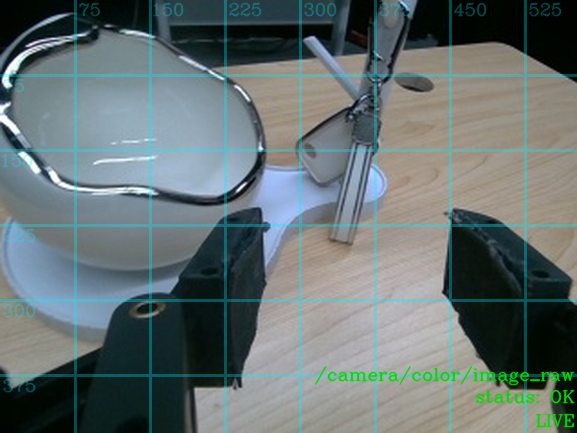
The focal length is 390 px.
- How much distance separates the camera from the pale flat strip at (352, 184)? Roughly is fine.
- 25cm
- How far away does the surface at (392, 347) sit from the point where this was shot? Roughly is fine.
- 22cm
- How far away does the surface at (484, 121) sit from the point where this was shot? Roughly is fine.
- 42cm
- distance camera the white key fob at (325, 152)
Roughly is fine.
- 28cm
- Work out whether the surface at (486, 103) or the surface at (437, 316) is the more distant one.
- The surface at (486, 103)
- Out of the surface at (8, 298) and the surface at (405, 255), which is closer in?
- The surface at (8, 298)
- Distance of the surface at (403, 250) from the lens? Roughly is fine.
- 28cm
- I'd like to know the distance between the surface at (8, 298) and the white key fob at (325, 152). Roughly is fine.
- 21cm
